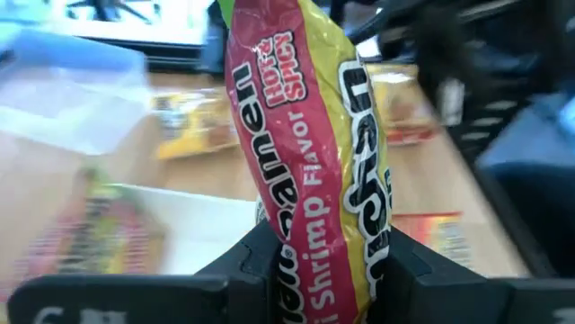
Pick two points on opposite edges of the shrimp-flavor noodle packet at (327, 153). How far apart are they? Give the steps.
Actual size ≈ 3.5 cm
Edge pixels: (250, 171), (384, 140)
Apparent size = √((384 - 250)² + (171 - 140)²) = 138 px
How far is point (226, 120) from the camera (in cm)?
39.2
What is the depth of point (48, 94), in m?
0.440
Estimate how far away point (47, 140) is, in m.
0.375
